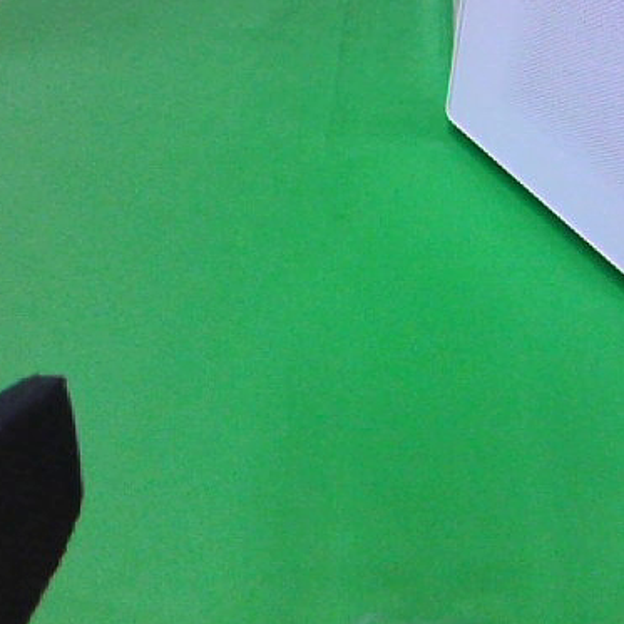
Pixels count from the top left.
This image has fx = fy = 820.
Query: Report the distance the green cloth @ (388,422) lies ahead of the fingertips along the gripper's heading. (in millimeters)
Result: 242 mm along the approach axis.
